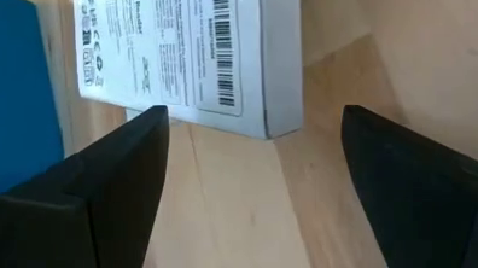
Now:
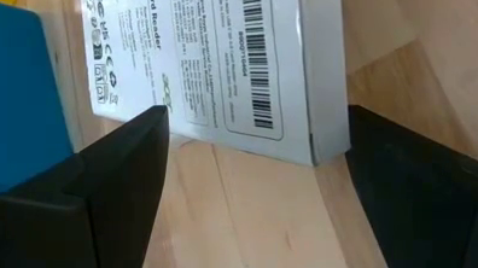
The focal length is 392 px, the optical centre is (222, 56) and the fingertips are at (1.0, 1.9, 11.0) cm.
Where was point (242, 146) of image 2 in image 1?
[208, 123]
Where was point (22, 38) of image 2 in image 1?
[17, 25]
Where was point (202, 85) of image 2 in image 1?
[176, 67]
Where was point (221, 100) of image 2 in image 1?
[192, 81]
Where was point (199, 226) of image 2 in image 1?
[176, 208]
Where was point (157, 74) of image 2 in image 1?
[138, 57]
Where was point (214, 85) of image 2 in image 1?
[186, 67]
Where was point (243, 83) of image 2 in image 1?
[210, 65]
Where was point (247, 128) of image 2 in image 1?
[213, 106]
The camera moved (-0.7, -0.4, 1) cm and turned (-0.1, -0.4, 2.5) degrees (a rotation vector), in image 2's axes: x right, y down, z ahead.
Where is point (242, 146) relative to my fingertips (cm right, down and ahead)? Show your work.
Same point in image 1: (208, 123)
Lens distortion: small
With the camera's turn undone = (208, 123) rotated by (0.1, 0.4, -2.5) degrees = (214, 123)
Disparity in x = 214 - 242 = -28 px
Pixels from centre = 214 - 222 = -8 px
Depth = (focal length * move right - pixels from centre * move ahead) / disparity = (392 * (-0.7) - (-8) * 1) / (-28) = (-274.4 - (-8)) / (-28) = -266.4 / (-28) = 9.5 cm
Right of the camera = (x - centre x) * depth / focal length = (242 - 222) * 9.5 / 392 = 0.5 cm
Down from the camera = (y - centre y) * depth / focal length = (146 - 56) * 9.5 / 392 = 2.2 cm
From the fingertips = (right, down, depth) - fingertips = (0.5, 2.2, 9.5) - (1.0, 1.9, 11.0) = (-0.5, 0.3, -1.5) cm
Would the fingertips close on that exact spot? yes
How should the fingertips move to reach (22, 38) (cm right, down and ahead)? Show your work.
Same point in image 1: (17, 25)
Lens distortion: small
With the camera's turn undone = (17, 25) rotated by (0.1, 0.4, -2.5) degrees = (19, 33)
Disparity in y = 33 - 38 = -5 px, too small to triangulate
Estimated depth ~ 29.5 cm
Right of the camera ~ -15.2 cm
Down from the camera ~ -1.4 cm
From the fingertips = (right, down, depth) - fingertips = (-15.2, -1.4, 29.5) - (1.0, 1.9, 11.0) = (-16.2, -3.3, 18.5) cm
Would the fingertips close on that exact spot? no
